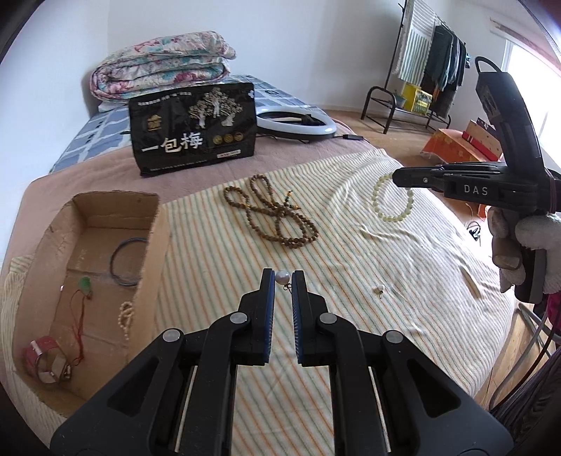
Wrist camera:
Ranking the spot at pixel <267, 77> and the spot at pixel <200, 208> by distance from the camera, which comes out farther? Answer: The spot at pixel <267, 77>
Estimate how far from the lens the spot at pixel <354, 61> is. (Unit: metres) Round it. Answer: Approx. 1.5 m
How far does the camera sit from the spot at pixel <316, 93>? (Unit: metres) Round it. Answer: Approx. 1.7 m
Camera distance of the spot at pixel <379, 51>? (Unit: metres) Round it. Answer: Approx. 1.5 m
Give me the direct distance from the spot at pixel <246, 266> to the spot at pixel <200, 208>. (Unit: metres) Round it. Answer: Approx. 0.1 m
